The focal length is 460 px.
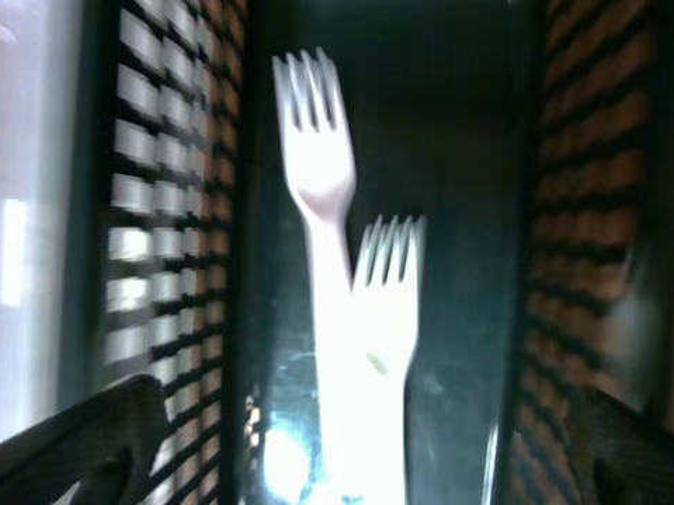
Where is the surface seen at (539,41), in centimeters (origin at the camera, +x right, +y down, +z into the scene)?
(7.4, -7.7, 16.0)

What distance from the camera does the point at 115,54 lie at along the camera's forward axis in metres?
0.100

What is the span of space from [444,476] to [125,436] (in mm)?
129

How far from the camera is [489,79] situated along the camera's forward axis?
16.4 centimetres

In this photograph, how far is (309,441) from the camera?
0.587ft

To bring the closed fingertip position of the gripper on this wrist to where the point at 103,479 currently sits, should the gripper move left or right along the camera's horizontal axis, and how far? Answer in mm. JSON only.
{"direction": "left", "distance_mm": 45}

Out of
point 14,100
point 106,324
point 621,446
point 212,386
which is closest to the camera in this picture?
point 621,446

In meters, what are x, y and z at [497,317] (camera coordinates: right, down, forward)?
(0.060, 0.024, 0.166)

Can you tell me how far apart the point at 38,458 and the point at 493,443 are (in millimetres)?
150

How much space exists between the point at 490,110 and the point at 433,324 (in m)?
0.082

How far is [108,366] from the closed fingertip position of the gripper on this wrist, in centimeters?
5.7

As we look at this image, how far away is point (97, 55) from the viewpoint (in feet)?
0.316

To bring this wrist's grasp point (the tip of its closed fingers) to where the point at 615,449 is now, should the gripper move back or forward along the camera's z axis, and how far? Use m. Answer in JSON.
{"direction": "back", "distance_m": 0.020}

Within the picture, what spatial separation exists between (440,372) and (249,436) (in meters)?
0.080

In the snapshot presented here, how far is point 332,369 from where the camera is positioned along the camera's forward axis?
17.4 cm

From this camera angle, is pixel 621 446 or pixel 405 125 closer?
pixel 621 446

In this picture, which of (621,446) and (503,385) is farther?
(503,385)

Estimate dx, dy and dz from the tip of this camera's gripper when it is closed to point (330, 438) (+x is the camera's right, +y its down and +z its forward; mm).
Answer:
(-7, 38, 82)

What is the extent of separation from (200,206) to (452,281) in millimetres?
92

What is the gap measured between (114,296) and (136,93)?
0.154ft

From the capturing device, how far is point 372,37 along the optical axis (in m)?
0.170

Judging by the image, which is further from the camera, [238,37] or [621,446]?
[238,37]

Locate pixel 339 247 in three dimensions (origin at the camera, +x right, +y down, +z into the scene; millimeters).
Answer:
(1, -2, 172)

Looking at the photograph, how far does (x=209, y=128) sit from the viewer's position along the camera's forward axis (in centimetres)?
14.7

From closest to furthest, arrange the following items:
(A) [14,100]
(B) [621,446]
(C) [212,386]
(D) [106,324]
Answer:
(B) [621,446], (D) [106,324], (C) [212,386], (A) [14,100]

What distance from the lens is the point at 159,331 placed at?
0.127 m

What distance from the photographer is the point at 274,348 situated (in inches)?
7.07
